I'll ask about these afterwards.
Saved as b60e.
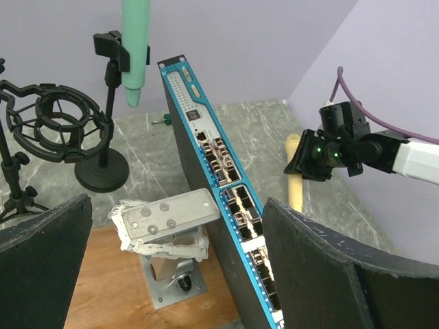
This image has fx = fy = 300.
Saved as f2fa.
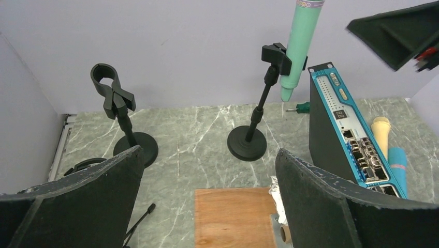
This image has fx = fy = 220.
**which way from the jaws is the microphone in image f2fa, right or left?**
Right

